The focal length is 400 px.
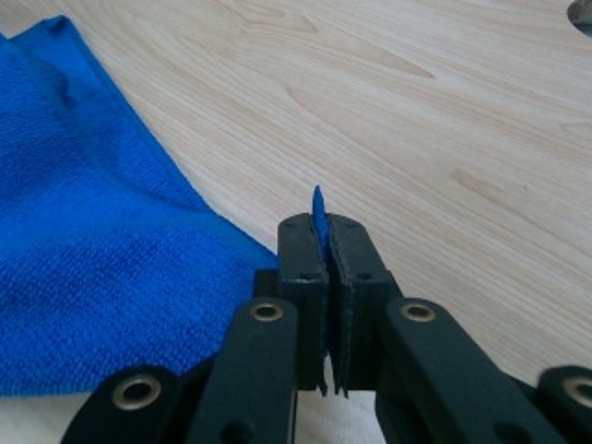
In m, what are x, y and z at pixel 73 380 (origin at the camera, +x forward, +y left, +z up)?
(0.108, 0.062, -0.044)

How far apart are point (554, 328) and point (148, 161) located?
0.17 m

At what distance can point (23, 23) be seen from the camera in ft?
0.79

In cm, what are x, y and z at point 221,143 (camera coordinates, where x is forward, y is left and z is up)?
(18.6, 3.5, 3.7)

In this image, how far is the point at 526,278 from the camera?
0.15 meters

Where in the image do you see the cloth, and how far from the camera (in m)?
(12, 230), 0.143 m

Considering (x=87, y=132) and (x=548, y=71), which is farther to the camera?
(x=548, y=71)

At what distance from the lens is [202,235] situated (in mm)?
138

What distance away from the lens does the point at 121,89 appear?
20.6 cm

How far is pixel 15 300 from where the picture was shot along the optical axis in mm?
118

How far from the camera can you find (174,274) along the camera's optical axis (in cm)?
12.9

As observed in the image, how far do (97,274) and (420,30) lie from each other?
21.2 cm

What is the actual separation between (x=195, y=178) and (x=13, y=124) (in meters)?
0.09

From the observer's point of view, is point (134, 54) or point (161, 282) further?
point (134, 54)

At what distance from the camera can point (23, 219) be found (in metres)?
0.15

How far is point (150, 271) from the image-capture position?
0.13 metres

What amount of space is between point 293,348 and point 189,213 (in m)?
0.11

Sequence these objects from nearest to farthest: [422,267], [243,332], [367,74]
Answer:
1. [243,332]
2. [422,267]
3. [367,74]
